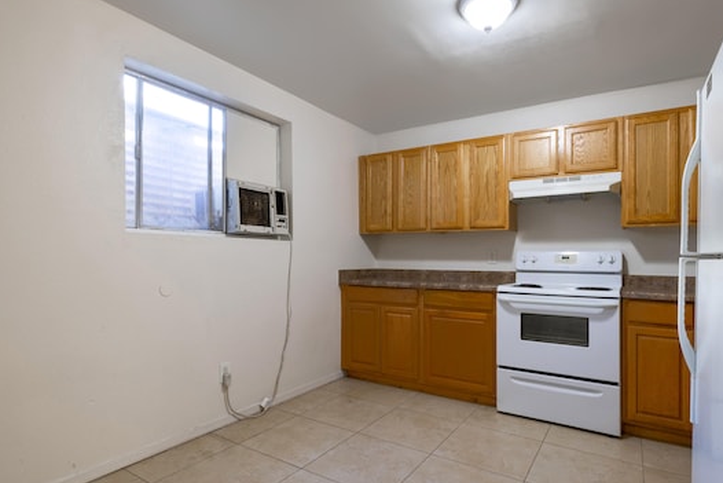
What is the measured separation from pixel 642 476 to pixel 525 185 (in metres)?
1.95

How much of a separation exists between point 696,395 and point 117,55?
290 cm

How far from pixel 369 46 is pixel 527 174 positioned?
1.51m

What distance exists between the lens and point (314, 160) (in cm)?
338

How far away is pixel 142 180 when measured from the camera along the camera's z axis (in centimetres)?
236

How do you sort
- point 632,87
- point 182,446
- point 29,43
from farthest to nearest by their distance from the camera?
point 632,87 > point 182,446 > point 29,43

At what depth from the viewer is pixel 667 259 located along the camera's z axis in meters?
2.70

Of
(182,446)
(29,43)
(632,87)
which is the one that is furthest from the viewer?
(632,87)

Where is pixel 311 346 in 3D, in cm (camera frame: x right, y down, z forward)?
(-42, 89, 325)

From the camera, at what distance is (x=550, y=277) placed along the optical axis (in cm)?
304

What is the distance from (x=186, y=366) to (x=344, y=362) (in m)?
1.53

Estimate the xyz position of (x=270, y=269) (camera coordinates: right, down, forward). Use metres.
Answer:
(-0.68, 0.21, 2.94)

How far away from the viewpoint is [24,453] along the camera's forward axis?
5.72ft

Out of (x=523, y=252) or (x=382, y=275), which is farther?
(x=382, y=275)

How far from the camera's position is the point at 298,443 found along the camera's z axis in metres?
2.27

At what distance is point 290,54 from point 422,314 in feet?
6.90

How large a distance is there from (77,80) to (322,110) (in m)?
1.86

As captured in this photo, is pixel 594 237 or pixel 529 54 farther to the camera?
pixel 594 237

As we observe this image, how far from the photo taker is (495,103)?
3.26 meters

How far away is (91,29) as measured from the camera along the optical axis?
2049 mm

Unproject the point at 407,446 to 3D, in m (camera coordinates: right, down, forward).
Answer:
(0.28, 1.21, 2.21)

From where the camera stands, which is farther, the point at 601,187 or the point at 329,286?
the point at 329,286

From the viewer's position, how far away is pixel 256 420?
2625 millimetres
